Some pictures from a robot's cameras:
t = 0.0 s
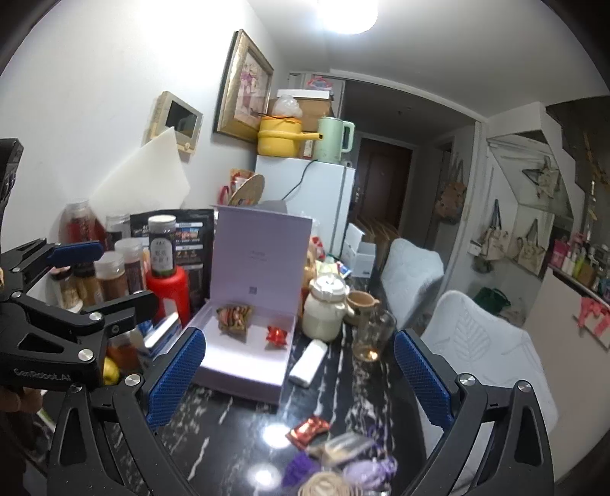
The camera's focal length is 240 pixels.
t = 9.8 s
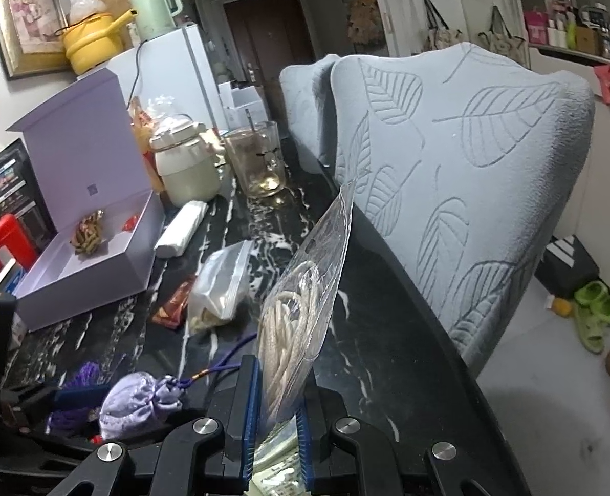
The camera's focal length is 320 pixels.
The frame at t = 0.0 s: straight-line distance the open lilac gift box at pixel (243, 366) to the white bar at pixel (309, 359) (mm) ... 137
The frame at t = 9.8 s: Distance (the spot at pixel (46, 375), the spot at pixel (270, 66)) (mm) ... 3980
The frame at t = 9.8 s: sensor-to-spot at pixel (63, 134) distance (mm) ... 414
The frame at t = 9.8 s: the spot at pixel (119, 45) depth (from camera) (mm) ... 873
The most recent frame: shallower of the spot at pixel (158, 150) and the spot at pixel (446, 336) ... spot at pixel (446, 336)
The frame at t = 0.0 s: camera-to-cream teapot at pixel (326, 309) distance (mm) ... 512
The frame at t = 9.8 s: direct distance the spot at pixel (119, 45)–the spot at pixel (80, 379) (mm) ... 1223
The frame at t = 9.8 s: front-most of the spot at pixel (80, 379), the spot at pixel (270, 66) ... spot at pixel (80, 379)
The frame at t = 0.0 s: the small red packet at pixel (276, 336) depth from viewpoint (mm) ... 504
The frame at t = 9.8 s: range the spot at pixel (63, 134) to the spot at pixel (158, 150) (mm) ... 198
